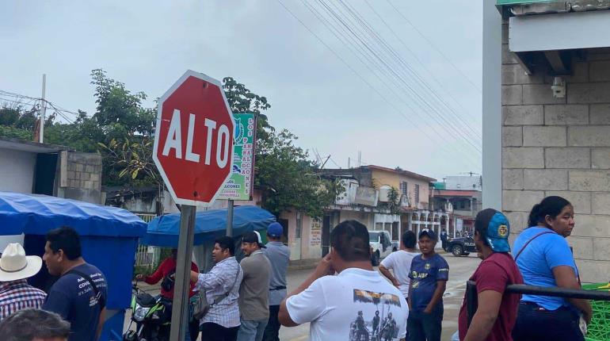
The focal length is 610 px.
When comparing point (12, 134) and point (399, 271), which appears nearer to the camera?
point (399, 271)

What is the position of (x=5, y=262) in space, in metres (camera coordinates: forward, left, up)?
(4.09, 2.01, -0.62)

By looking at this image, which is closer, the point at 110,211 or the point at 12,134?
the point at 110,211

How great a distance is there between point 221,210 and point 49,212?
3003 millimetres

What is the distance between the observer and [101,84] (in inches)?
1093

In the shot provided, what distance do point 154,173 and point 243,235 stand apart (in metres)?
16.7

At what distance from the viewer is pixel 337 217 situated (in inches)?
1389

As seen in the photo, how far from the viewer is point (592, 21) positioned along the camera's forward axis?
19.0ft

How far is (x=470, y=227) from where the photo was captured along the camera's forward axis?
64.7 m

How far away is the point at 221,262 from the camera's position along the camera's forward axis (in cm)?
627

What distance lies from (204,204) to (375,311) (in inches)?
42.6

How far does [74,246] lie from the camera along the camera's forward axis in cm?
441

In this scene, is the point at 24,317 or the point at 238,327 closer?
the point at 24,317

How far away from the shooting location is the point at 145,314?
766 cm

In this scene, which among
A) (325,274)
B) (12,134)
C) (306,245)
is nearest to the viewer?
(325,274)

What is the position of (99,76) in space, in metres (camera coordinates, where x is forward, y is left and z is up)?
(27.70, 9.36, 4.27)

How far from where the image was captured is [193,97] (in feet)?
10.7

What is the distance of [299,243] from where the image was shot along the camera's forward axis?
30703mm

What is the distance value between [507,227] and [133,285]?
5.62 meters

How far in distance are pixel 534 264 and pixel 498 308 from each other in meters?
0.80

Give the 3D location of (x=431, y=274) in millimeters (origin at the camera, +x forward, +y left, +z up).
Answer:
(7102, -1474, -1215)

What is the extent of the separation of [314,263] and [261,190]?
5.77 meters

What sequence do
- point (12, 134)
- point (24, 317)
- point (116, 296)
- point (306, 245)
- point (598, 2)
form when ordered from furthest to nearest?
point (306, 245) → point (12, 134) → point (116, 296) → point (598, 2) → point (24, 317)
